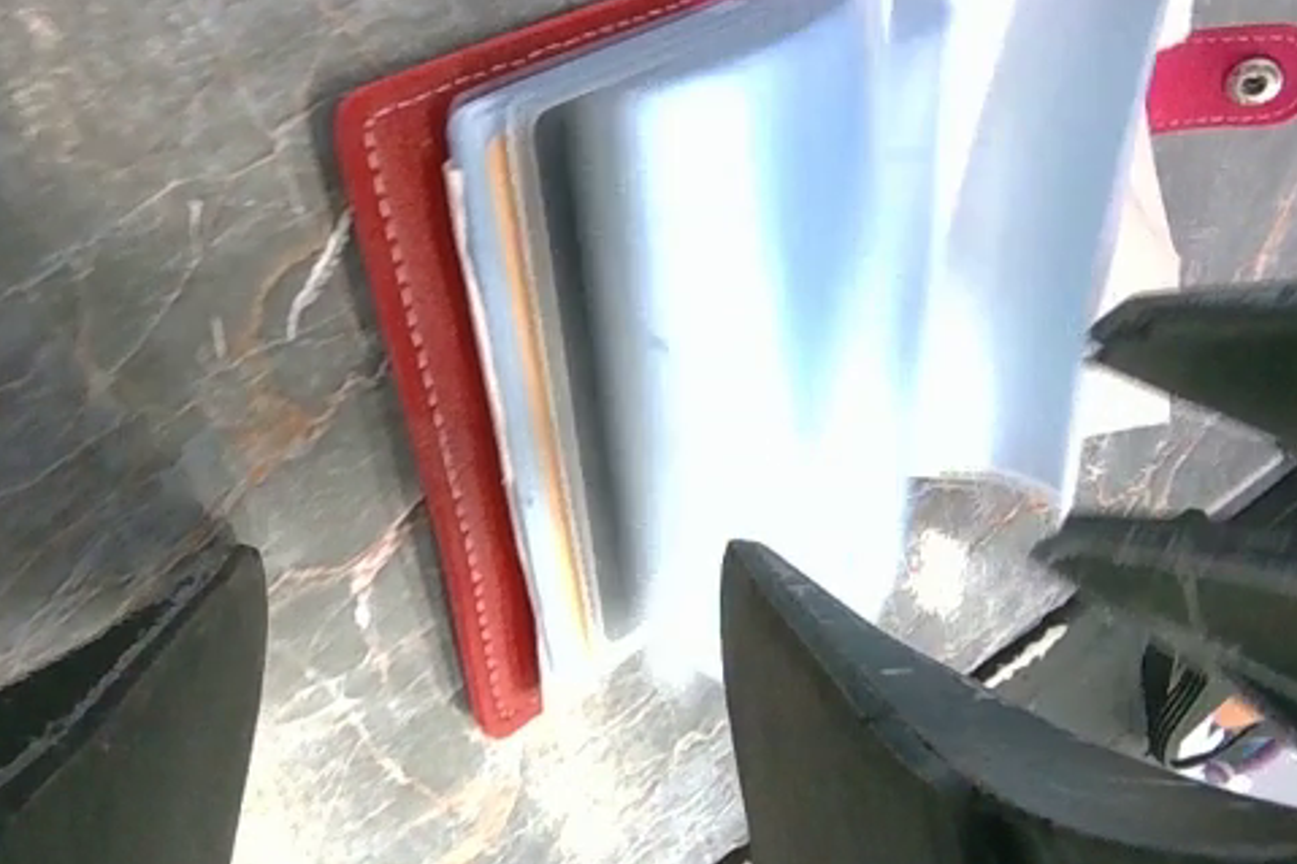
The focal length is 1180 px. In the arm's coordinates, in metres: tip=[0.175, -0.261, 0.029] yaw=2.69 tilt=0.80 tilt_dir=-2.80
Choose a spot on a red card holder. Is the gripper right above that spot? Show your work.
Red card holder: at (393, 112)
Where the gripper would land: (397, 515)
Error right in the image ≈ -0.002 m
Error up in the image ≈ 0.055 m
Image right, in the arm's axes = (cos(yaw), sin(yaw)) = (cos(2.69), sin(2.69)) = (-0.900, 0.436)
Image up, in the arm's axes = (-sin(yaw), cos(yaw)) = (-0.436, -0.900)
Move = error right × image right + error up × image up = -0.002 × (-0.900, 0.436) + 0.055 × (-0.436, -0.900) = (-0.022, -0.050) m
Target = tip + move = (0.175, -0.261) + (-0.022, -0.050) = (0.153, -0.311) m
Length of the move = √((-0.022)² + (-0.050)²) = 0.055 m
Lined up (within 0.02 m)? 0.055 ≥ 0.02, so no
